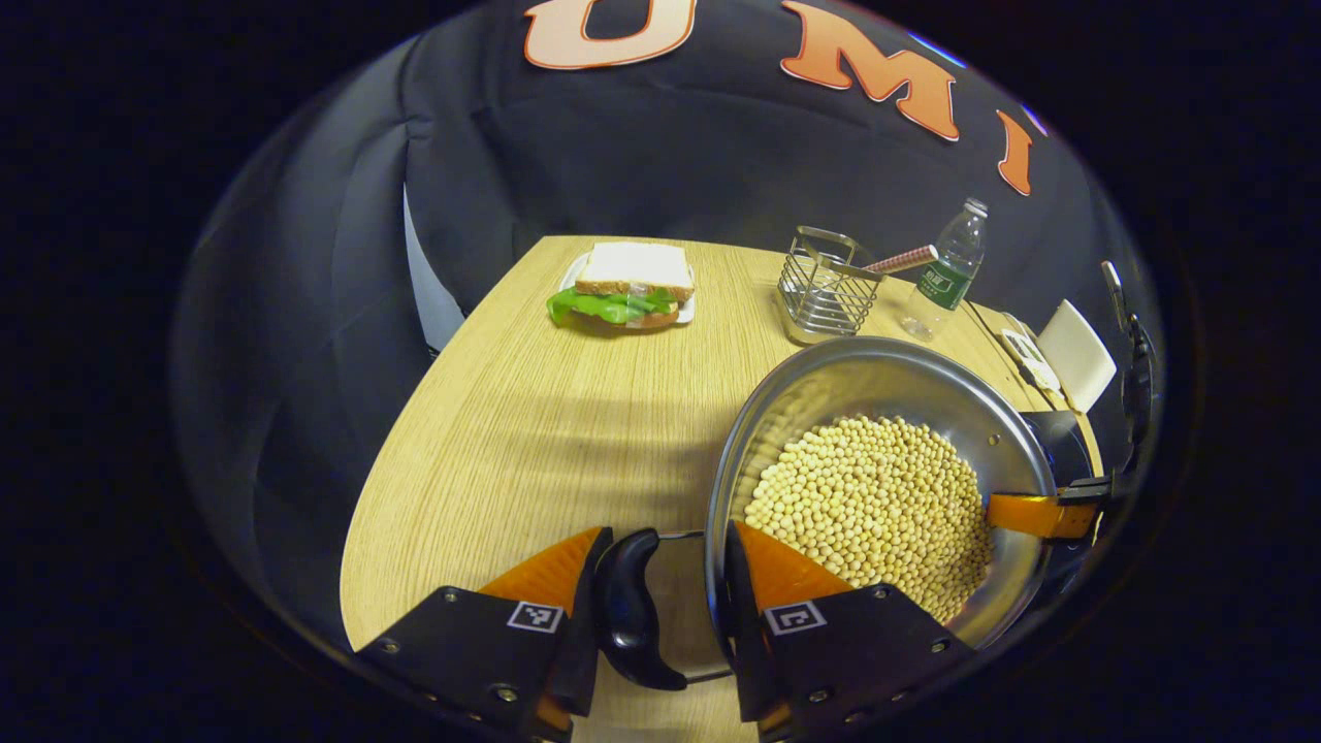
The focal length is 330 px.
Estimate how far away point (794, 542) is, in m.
0.142
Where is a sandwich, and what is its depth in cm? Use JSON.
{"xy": [631, 290], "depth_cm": 27.1}
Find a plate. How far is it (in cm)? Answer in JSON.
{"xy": [689, 311], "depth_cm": 30.2}
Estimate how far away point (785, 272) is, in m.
0.322
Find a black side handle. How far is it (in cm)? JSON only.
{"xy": [621, 600], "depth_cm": 9.1}
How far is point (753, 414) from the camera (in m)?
0.133
